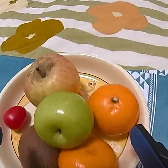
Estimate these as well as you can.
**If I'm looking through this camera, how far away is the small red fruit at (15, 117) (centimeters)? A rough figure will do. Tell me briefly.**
19 cm or so.

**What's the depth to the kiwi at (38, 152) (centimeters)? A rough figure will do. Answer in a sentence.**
It's 14 cm away.

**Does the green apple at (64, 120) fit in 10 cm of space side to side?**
yes

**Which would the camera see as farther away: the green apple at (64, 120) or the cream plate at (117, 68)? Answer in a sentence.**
The cream plate is deeper.

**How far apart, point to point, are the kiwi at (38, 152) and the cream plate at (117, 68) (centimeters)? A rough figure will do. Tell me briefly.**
Somewhere around 14 cm.

